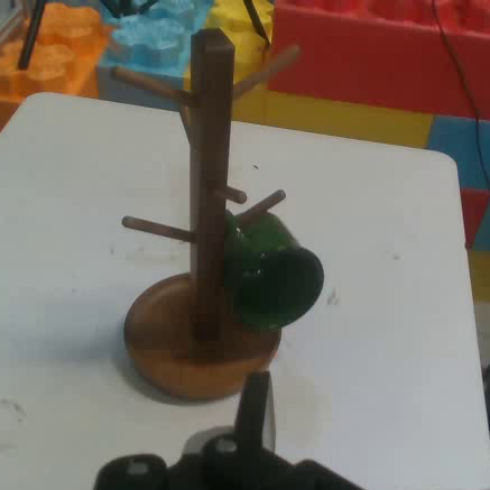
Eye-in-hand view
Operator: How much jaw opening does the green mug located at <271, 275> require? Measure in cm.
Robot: 8.8cm
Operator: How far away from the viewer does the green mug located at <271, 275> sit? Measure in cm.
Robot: 61.8cm
